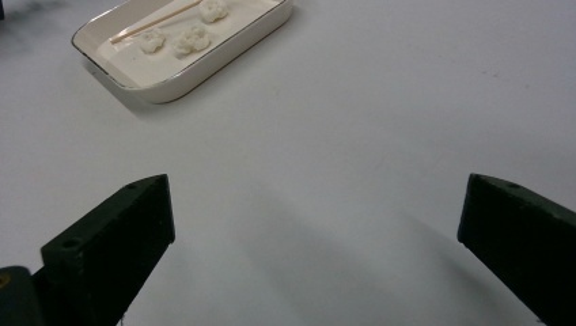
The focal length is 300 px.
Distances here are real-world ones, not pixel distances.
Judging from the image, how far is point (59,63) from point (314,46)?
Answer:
22.8cm or so.
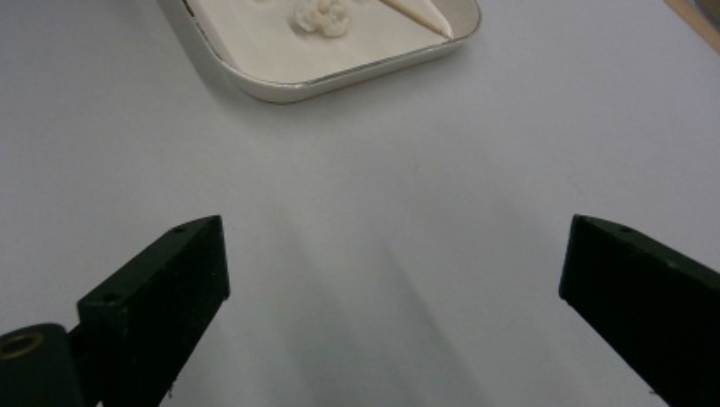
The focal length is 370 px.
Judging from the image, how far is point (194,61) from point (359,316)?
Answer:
12.8cm or so.
